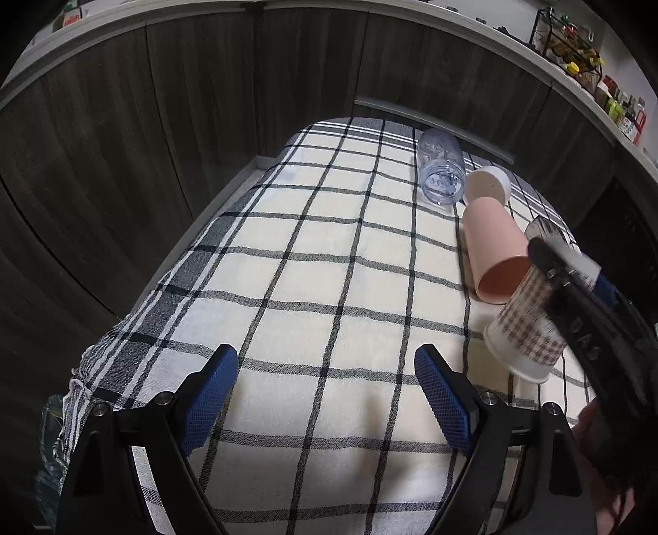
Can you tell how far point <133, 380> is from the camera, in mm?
120

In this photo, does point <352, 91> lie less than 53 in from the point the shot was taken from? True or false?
true

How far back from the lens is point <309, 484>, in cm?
12.4

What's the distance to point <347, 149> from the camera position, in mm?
352

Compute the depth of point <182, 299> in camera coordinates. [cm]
18.0

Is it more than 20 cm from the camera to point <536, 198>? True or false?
true

